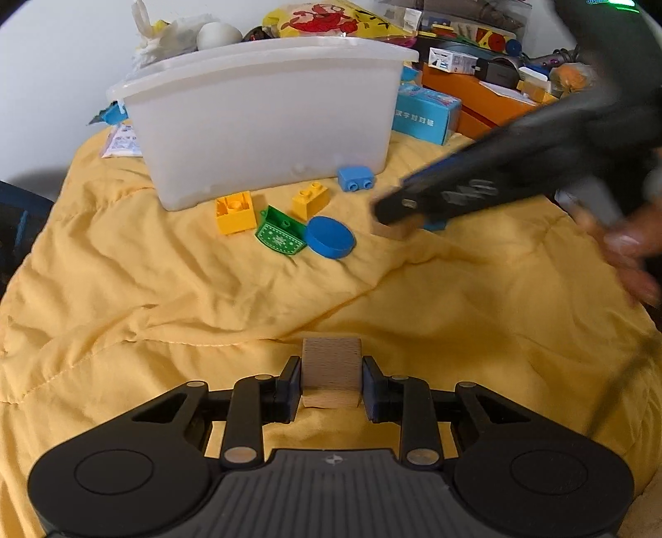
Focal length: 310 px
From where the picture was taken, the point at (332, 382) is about 13.1 cm away.
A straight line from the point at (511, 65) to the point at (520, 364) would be 55.1 cm long.
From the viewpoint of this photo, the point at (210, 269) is 21.6 cm away.
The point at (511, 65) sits 37.3 cm from the camera.
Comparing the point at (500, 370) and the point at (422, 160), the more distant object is the point at (422, 160).
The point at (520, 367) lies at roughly 16.9 cm from the camera.
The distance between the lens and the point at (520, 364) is 17.0 cm.
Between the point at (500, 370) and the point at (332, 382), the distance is 11.2 cm.
